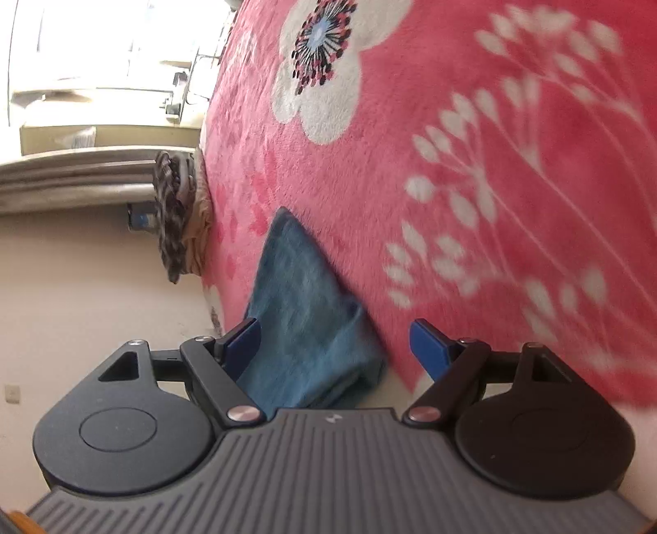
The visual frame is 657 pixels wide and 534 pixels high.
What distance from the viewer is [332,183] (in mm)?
231

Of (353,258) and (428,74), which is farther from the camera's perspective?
(353,258)

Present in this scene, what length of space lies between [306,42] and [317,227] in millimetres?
207

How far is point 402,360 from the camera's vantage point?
176 mm

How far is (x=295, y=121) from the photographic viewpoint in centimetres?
28.1

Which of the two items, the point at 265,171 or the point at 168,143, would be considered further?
the point at 168,143

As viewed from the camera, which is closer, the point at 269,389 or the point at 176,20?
the point at 269,389

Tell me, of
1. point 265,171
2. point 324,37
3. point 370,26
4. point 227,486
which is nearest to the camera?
point 227,486

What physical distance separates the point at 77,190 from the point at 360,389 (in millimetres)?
1779

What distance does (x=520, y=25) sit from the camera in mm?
97

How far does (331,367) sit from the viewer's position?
0.663 ft

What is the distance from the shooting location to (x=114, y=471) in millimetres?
34

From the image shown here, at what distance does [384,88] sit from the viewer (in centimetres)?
17.9

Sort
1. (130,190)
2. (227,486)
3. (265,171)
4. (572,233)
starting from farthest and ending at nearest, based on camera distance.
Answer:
(130,190) → (265,171) → (572,233) → (227,486)

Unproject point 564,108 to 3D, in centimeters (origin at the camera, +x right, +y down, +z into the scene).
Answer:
(9.7, -6.3, 9.1)

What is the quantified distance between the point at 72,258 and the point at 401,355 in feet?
5.952

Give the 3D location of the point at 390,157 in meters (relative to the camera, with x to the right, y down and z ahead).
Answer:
(0.034, -0.061, 0.179)

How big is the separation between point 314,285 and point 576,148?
191 millimetres

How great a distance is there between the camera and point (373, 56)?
0.610 ft

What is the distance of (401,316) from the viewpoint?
0.579ft

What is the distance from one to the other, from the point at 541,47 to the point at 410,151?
0.321 ft

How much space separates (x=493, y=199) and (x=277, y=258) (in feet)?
0.636

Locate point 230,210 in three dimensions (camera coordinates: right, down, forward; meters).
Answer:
(-0.167, -0.075, 0.469)
